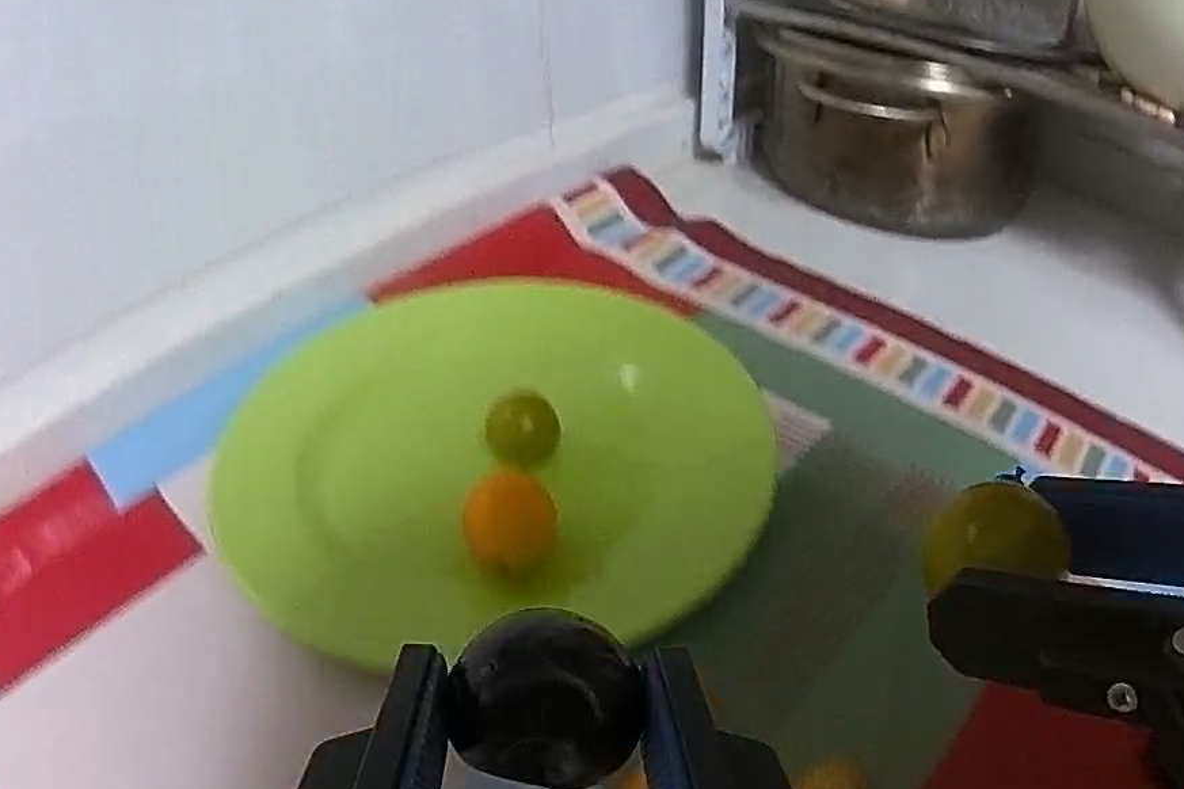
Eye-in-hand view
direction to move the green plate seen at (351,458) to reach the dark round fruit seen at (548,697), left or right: right
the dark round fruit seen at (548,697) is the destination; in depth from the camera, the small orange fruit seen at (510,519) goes closer
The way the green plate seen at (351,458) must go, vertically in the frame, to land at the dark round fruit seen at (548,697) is down.
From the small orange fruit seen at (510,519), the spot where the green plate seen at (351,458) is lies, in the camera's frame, 6.6 centimetres left, 2.0 centimetres up and 6.1 centimetres forward.
